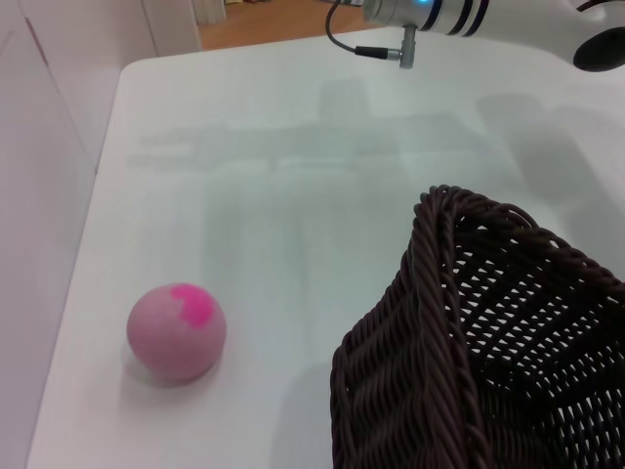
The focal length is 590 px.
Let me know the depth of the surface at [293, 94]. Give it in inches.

26.8

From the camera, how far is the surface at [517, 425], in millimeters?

384

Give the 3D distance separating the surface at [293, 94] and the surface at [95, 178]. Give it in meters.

0.238

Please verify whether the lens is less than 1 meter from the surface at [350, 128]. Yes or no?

Yes.

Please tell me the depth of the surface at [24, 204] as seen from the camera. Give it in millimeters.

431

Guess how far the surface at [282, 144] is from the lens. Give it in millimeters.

618

